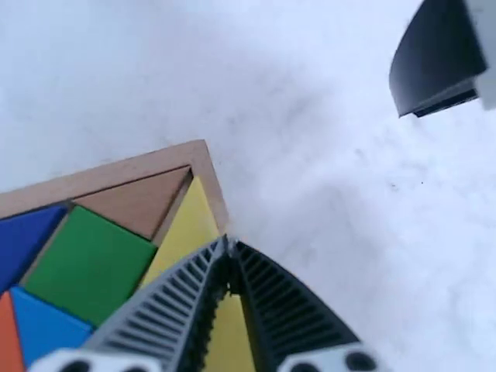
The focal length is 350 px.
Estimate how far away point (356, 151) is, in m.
0.152
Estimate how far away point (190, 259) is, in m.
0.113
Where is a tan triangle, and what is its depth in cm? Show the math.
Position in the image: (136, 204)
Endpoints: (131, 182), (147, 238)
Apparent size = sqrt((147 - 131)^2 + (238 - 182)^2) = 58 px
Actual size: about 2.1 cm
Distance from the camera = focal length * actual size / apparent size = 350 * 2.1 / 58 = 12.7 cm
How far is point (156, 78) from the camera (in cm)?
14.9
